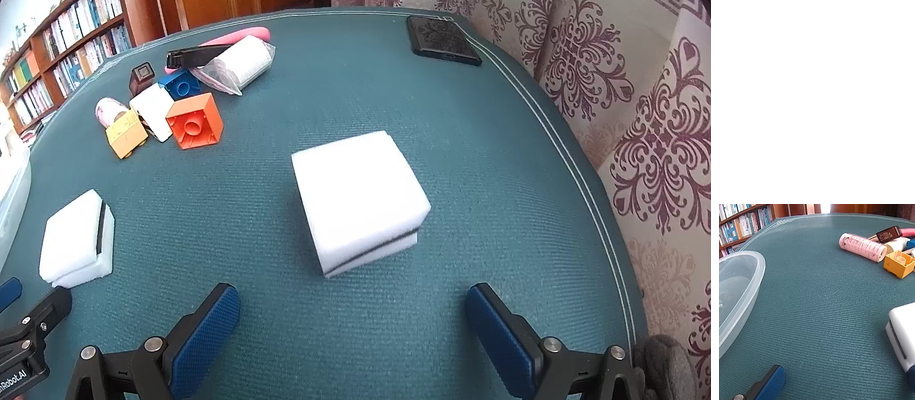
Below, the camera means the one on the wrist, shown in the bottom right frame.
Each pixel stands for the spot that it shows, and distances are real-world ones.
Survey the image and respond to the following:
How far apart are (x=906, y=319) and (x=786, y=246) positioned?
258 mm

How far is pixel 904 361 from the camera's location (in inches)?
3.43

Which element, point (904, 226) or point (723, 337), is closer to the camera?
point (723, 337)

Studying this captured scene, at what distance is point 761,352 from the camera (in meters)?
0.12

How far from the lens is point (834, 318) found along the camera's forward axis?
136 mm

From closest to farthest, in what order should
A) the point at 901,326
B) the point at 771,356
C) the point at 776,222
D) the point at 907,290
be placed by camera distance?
the point at 901,326
the point at 771,356
the point at 907,290
the point at 776,222

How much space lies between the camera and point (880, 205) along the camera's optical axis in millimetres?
658

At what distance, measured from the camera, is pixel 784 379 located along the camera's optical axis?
0.336 ft

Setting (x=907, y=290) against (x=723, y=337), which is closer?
(x=723, y=337)

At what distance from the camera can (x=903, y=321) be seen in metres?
0.09

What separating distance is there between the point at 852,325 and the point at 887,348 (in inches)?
1.45

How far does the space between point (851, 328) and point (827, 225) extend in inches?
12.33

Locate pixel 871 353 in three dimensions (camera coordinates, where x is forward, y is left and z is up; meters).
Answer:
(0.106, -0.043, -0.041)

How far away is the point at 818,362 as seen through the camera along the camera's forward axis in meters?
0.11

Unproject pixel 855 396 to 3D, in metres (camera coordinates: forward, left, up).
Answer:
(0.086, -0.025, -0.067)

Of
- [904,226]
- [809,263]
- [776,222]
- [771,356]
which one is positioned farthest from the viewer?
[776,222]

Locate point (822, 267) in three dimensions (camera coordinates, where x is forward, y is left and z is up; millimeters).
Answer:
(199, -7, 47)

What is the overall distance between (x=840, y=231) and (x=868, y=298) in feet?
0.70

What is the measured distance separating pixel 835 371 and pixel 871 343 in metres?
0.04

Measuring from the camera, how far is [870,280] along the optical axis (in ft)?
0.55

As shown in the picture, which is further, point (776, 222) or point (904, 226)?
point (776, 222)

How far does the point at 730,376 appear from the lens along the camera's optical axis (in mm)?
110

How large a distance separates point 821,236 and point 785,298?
185 mm
